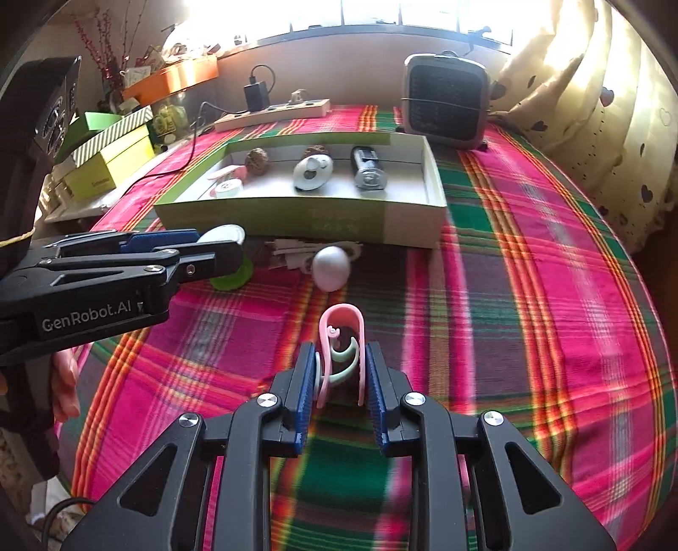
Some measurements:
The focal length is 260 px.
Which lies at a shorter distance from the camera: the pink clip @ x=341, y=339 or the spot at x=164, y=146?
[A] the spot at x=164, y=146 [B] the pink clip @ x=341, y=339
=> B
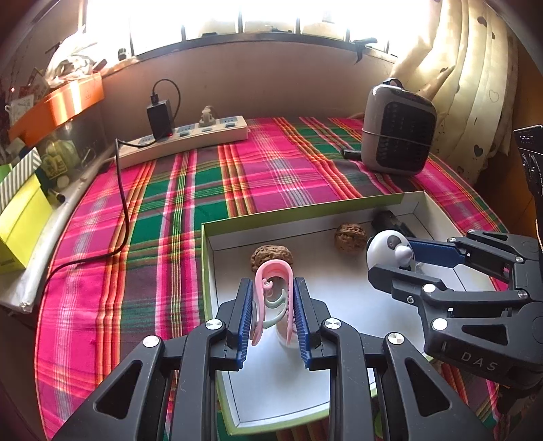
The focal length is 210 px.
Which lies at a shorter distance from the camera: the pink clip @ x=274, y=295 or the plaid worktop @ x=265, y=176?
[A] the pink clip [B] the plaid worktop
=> A
